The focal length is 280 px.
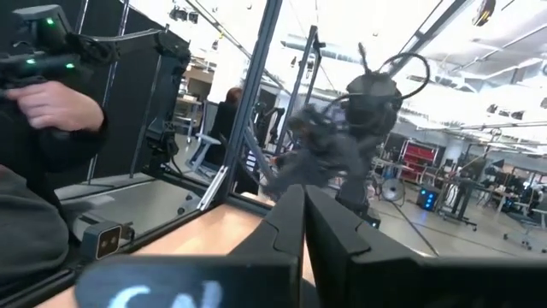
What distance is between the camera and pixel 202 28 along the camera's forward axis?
13.344ft

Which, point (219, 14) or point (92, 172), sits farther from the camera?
point (219, 14)

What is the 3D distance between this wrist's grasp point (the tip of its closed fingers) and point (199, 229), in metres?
0.55

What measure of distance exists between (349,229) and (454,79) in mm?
4736

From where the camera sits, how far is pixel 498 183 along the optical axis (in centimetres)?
392.1

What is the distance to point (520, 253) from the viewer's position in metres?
3.12

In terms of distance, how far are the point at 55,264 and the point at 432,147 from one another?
15.071 ft

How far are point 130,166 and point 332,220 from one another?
9.554 feet

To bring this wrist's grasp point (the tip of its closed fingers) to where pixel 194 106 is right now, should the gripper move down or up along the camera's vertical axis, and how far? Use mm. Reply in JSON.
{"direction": "up", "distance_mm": 656}

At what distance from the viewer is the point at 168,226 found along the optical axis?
576 millimetres

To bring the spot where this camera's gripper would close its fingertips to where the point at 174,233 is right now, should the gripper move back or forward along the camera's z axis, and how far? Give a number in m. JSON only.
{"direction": "forward", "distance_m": 0.454}

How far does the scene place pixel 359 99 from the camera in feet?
1.31

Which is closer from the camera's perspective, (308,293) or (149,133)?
(308,293)

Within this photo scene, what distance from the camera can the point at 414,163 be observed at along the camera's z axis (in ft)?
13.62

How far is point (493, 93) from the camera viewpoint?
12.608ft

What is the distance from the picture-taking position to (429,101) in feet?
13.21

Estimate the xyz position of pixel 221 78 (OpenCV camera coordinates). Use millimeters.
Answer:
(-754, -1096, 4219)

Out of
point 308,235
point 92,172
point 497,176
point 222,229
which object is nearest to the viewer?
point 308,235

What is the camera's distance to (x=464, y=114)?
12.954ft

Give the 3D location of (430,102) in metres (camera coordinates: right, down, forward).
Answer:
(2.311, -0.704, 4.026)

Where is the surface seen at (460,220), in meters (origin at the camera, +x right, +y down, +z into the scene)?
(2.664, 0.982, 3.894)

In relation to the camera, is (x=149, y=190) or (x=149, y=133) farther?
(x=149, y=190)

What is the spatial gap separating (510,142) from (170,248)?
4.96 metres

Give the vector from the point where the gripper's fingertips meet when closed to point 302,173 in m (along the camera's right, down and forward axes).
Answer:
(0.032, 0.013, 0.280)

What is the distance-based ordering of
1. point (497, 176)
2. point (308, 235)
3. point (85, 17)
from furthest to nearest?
point (497, 176), point (85, 17), point (308, 235)

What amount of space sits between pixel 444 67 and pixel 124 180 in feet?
14.04

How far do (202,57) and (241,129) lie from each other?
3.76 meters
